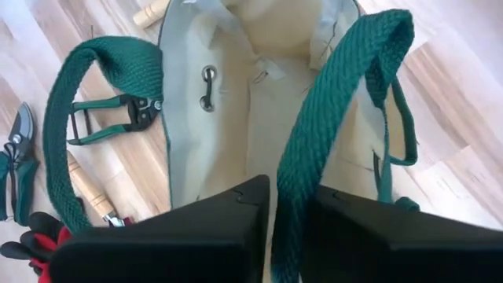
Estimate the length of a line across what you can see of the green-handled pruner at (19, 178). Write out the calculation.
Actual size ≈ 15.7 cm
Opposite edges: (19, 108), (19, 223)
Size in pixels = 223 - 108 = 115 px
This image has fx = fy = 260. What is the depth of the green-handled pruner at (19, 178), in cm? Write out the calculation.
Depth = focal length * actual size / size in pixels = 260 * 15.7 / 115 = 35.5 cm
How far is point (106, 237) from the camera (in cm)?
3.5
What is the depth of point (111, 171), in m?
0.315
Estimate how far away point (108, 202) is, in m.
0.313
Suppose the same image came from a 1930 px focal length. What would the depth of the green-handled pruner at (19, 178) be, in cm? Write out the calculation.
Depth = focal length * actual size / size in pixels = 1930 * 15.7 / 115 = 263.5 cm
